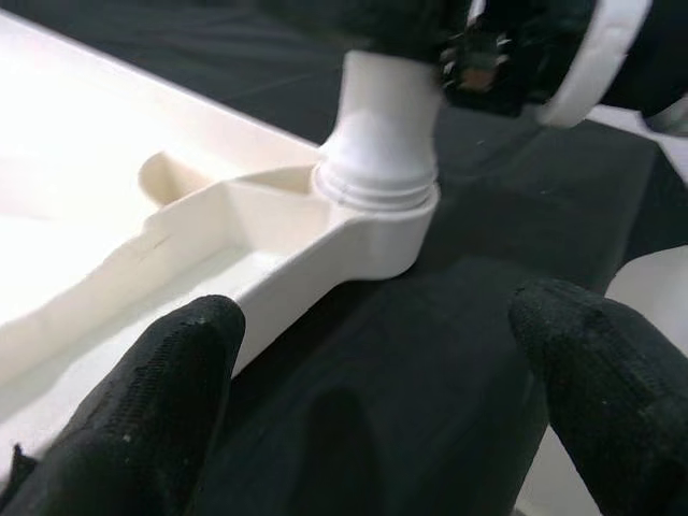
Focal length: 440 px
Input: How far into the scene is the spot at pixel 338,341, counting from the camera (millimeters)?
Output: 177 millimeters
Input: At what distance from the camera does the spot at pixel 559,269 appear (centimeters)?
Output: 23 centimeters
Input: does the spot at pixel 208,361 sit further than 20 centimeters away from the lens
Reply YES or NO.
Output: NO
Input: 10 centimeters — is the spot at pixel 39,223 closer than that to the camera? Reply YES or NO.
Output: NO
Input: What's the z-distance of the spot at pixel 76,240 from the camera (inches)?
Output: 8 inches
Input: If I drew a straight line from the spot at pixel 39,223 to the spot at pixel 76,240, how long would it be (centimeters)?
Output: 2 centimeters
